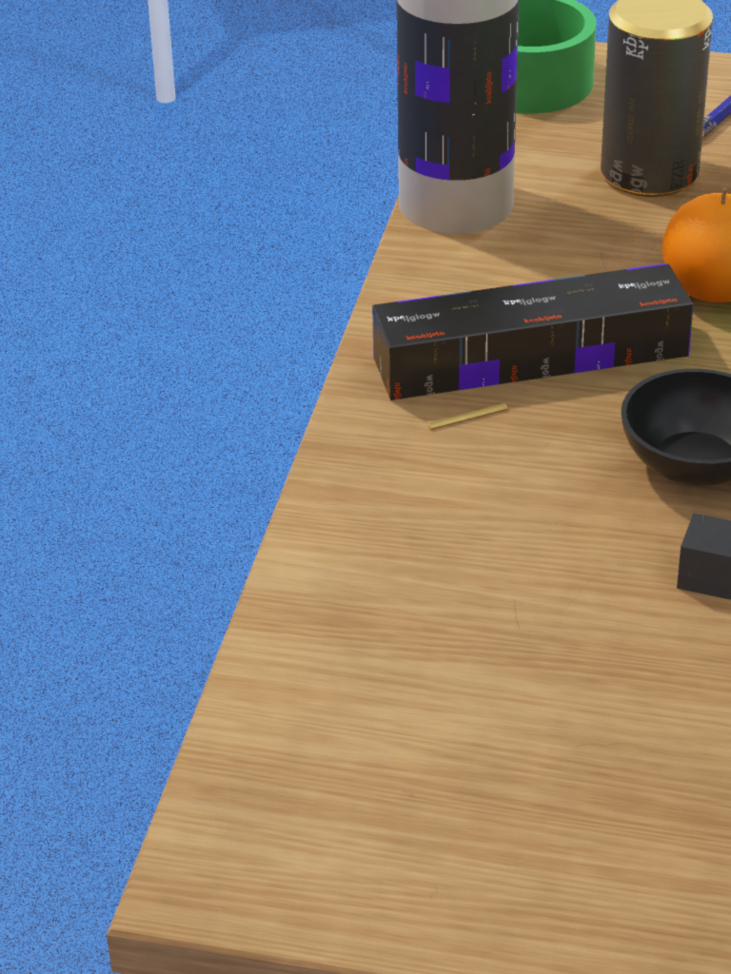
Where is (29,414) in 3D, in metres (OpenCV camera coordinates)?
(-0.403, -0.087, 2.642)

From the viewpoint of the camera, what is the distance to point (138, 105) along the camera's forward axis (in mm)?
3225

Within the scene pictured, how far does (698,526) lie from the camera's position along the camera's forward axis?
1.155m

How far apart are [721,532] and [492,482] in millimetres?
143

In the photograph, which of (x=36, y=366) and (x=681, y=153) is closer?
(x=681, y=153)

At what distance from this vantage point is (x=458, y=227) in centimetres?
143.3

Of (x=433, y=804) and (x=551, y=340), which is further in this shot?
(x=551, y=340)

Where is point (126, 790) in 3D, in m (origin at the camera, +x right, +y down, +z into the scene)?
(-0.234, 0.297, 2.159)

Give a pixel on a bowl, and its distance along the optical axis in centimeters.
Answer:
(681,424), 126.0 centimeters

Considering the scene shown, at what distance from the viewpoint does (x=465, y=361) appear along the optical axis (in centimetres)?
128.9

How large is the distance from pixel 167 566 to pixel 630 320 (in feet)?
3.930

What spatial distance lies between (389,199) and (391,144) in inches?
5.85

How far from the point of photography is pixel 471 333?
1279mm

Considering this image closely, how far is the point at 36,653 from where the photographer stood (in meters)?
2.314

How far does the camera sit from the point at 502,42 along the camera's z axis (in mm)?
1361

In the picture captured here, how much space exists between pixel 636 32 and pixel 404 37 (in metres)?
0.149

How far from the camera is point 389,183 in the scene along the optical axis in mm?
3041
